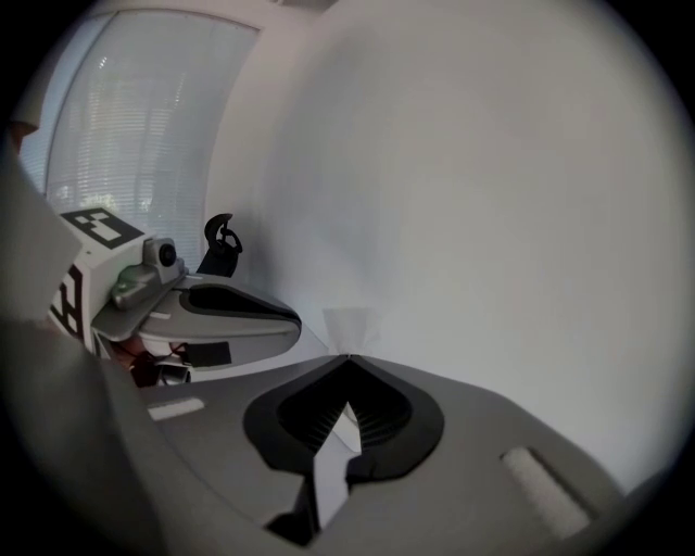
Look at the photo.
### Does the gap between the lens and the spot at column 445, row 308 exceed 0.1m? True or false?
true

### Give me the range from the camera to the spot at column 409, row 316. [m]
0.27

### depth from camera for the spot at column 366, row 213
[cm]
31

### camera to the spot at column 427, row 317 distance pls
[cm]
25

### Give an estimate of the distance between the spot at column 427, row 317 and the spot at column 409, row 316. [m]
0.03

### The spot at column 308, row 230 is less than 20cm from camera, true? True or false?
false

